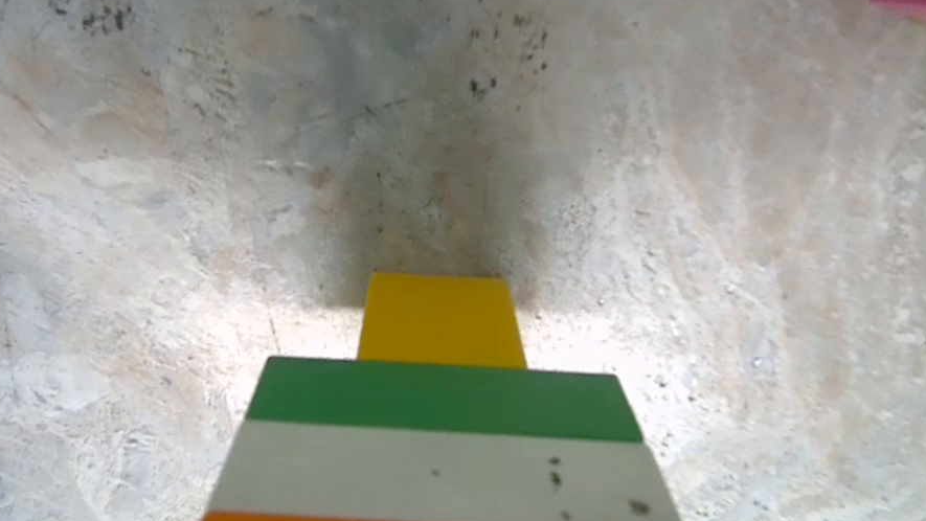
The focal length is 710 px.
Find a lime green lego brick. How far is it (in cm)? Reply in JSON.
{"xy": [341, 393], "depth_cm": 11.5}
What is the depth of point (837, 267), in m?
0.17
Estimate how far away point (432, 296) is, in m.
0.16
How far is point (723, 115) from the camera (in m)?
0.16
